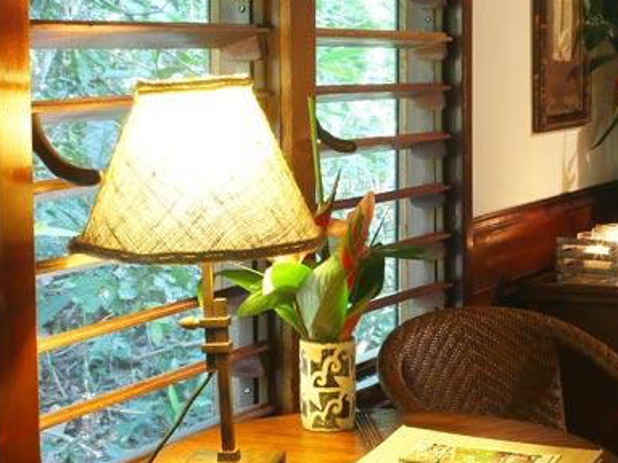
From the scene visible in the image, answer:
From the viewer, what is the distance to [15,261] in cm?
201

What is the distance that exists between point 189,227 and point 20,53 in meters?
0.30

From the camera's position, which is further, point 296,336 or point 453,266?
point 453,266

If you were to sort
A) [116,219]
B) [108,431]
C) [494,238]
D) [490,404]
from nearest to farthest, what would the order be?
[116,219] < [108,431] < [490,404] < [494,238]

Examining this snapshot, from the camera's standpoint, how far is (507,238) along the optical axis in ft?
11.9

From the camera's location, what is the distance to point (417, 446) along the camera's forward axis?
2.29m

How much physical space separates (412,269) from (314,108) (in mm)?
796

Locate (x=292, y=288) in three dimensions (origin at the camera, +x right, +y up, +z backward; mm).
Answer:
(-25, -87, -2387)

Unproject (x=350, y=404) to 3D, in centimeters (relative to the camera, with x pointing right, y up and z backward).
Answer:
(7, -27, -246)

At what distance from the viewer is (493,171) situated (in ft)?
11.7

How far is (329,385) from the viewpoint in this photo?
2432 mm

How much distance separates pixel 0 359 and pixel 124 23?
537 mm

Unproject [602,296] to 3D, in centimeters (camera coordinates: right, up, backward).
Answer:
(69, -15, -363)

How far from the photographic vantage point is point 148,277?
2447 mm

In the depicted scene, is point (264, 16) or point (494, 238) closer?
point (264, 16)

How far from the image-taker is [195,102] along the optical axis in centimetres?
208

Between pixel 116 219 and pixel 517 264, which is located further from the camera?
pixel 517 264

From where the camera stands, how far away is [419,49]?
319 centimetres

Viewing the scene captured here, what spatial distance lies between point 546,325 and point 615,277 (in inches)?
27.0

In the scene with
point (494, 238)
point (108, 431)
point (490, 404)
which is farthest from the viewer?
point (494, 238)

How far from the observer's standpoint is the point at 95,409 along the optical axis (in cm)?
222

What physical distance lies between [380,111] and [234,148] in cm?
113

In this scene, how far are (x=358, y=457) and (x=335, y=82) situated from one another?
899 mm
